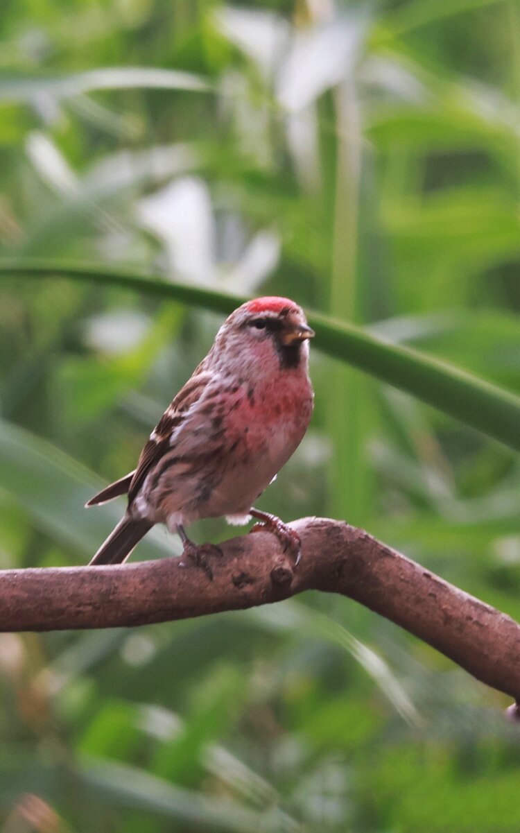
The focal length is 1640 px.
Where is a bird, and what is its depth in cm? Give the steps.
Location: (223, 435)
Edge pixels: (118, 563), (301, 308)
Span in pixels = sqrt((301 - 118)^2 + (563 - 308)^2) = 314 px
True span ≈ 11.0 cm
Depth = focal length * true span / span in pixels = 1640 * 11.0 / 314 = 57.5 cm
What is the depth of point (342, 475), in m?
0.73
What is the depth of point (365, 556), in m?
0.52
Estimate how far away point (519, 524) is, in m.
0.81
